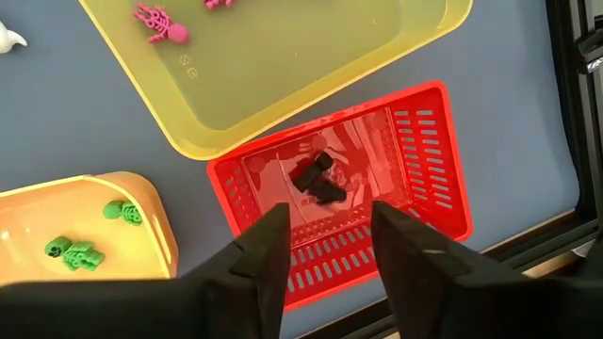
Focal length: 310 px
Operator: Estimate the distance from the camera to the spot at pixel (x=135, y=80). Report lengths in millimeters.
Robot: About 148mm
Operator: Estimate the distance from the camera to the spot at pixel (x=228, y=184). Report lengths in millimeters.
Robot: About 189mm
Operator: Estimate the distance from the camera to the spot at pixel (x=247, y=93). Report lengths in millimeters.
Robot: About 220mm
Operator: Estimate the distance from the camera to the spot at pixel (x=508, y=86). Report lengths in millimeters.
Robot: About 254mm
